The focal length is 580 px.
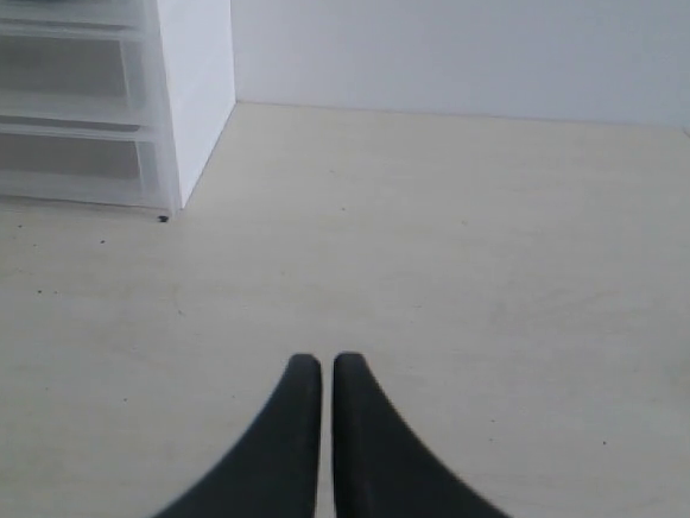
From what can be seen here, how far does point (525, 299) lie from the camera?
41.7cm

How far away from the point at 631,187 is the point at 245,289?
37.9 centimetres

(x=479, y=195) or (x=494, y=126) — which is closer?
(x=479, y=195)

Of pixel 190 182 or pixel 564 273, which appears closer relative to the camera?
pixel 564 273

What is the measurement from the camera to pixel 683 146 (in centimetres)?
63.4

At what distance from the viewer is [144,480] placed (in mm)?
292

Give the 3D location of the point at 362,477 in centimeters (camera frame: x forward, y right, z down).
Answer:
(7.5, 0.2, 2.7)

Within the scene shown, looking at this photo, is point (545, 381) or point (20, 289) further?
point (20, 289)

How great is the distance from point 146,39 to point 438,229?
262 millimetres

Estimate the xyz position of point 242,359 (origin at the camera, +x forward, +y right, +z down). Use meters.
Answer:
(0.358, -0.062, 0.061)

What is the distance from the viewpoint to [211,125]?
563mm

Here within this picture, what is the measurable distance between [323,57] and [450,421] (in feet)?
1.456

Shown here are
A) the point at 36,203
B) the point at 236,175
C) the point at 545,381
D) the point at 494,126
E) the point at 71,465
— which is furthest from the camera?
the point at 494,126

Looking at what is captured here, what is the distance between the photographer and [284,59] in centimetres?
63.9

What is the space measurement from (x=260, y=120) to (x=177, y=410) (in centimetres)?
39.0

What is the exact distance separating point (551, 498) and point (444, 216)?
0.255m

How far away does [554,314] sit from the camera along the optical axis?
0.406 metres

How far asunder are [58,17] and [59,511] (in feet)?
1.007

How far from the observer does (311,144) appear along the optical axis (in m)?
0.596

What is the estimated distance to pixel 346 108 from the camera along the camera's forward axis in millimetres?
671

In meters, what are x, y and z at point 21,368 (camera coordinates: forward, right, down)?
(0.344, -0.188, 0.064)

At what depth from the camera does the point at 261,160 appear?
0.563m

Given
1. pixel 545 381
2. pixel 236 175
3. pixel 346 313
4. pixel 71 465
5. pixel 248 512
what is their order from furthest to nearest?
pixel 236 175 > pixel 346 313 > pixel 545 381 > pixel 71 465 > pixel 248 512
